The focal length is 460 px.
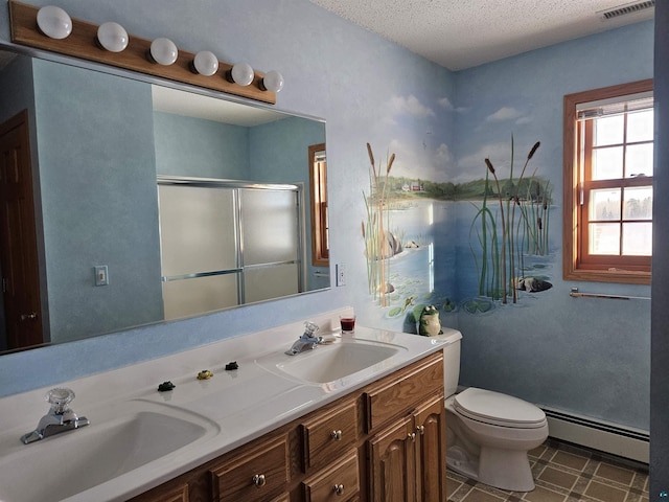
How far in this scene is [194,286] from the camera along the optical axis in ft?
5.58

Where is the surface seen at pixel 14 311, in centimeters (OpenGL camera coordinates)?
(-90, -17, -128)

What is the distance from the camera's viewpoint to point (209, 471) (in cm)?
110

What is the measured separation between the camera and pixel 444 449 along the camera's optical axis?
2.06 m

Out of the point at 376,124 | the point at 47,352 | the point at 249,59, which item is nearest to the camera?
the point at 47,352

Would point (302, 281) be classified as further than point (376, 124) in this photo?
No

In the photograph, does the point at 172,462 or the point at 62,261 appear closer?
the point at 172,462

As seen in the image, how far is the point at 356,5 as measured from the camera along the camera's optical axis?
7.14 ft

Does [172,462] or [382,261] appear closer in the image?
[172,462]

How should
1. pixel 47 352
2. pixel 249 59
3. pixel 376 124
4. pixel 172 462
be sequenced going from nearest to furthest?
pixel 172 462 < pixel 47 352 < pixel 249 59 < pixel 376 124

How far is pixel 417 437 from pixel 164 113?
1581 mm

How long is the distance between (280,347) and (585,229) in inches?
79.0

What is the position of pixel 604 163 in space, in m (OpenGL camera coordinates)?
(1.59, 0.51, -2.69)

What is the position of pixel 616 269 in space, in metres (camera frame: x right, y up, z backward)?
(1.63, -0.11, -2.64)

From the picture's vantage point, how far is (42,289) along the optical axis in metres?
1.33

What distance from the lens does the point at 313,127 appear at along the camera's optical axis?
84.7 inches

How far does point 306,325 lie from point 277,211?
1.71ft

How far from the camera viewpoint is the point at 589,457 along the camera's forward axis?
8.77 ft

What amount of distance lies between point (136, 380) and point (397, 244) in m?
1.65

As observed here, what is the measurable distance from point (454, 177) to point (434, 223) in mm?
417

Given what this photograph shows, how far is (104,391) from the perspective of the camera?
1.42m

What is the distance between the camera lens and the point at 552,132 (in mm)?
2785

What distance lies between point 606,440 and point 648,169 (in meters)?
1.57
